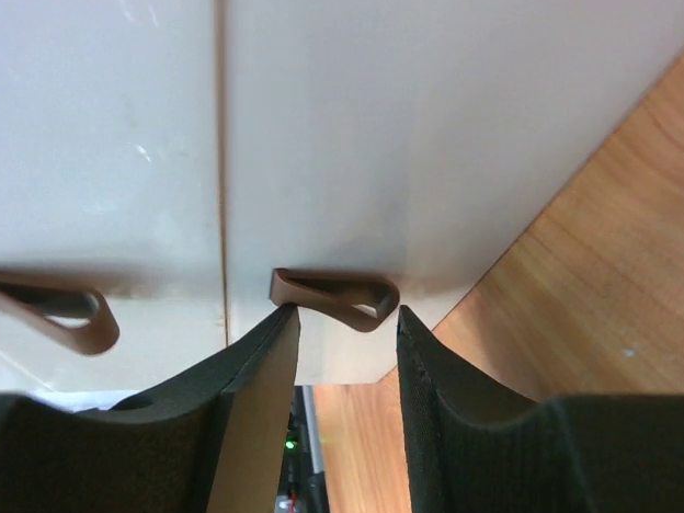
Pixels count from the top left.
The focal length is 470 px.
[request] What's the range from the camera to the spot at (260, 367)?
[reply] ~0.095 metres.
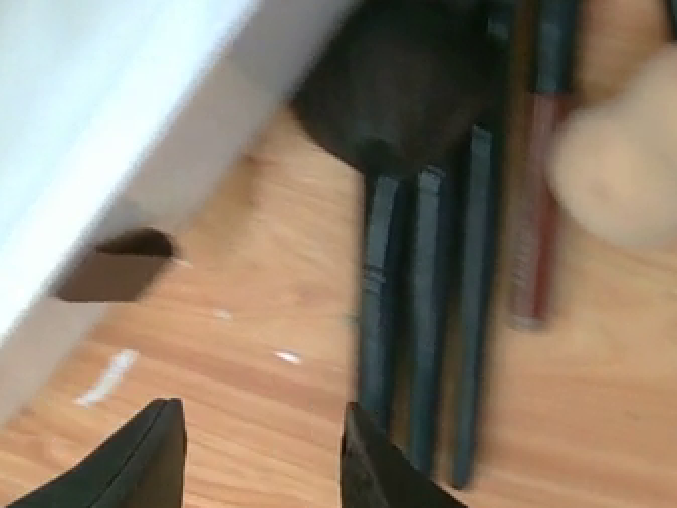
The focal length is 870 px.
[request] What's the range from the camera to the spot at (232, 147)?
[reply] ~0.266 metres.
